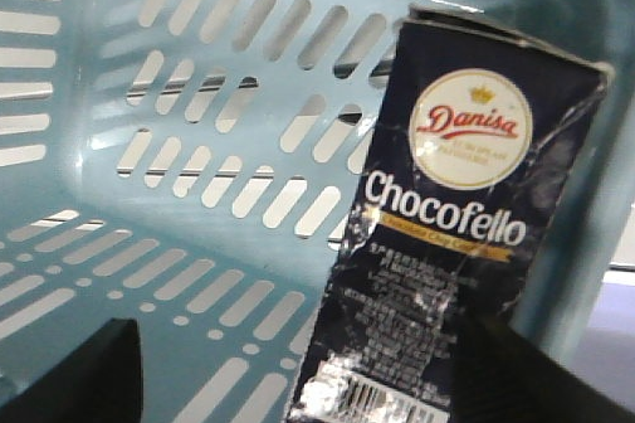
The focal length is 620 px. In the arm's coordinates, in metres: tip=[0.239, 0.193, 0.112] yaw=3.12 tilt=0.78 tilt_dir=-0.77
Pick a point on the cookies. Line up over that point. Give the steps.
Cookies: at (445, 290)
Going straight down, the gripper lands at: (348, 352)
Error right in the picture ≈ 0.022 m
Error up in the picture ≈ 0.014 m
Picture right, in the arm's axes = (cos(yaw), sin(yaw)) = (cos(3.12), sin(3.12)) = (-1.000, 0.022)
Picture up, in the arm's axes = (-sin(yaw), cos(yaw)) = (-0.022, -1.000)
Move = error right × picture right + error up × picture up = 0.022 × (-1.000, 0.022) + 0.014 × (-0.022, -1.000) = (-0.022, -0.014) m
New position = tip + move = (0.239, 0.193) + (-0.022, -0.014) = (0.217, 0.179) m
Distance to move = √((-0.022)² + (-0.014)²) = 0.026 m
Lined up to begin with (within 0.02 m)? 0.026 ≥ 0.02, so no
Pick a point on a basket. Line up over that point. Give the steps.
Basket: at (82, 241)
Going straight down, the gripper lands at: (348, 352)
Error right in the picture ≈ -0.194 m
Error up in the picture ≈ 0.035 m
Picture right, in the arm's axes = (cos(yaw), sin(yaw)) = (cos(3.12), sin(3.12)) = (-1.000, 0.022)
Picture up, in the arm's axes = (-sin(yaw), cos(yaw)) = (-0.022, -1.000)
Move = error right × picture right + error up × picture up = -0.194 × (-1.000, 0.022) + 0.035 × (-0.022, -1.000) = (0.193, -0.039) m
New position = tip + move = (0.239, 0.193) + (0.193, -0.039) = (0.432, 0.154) m
Distance to move = √(0.193² + (-0.039)²) = 0.197 m
Lined up to begin with (within 0.02 m)? 0.197 ≥ 0.02, so no
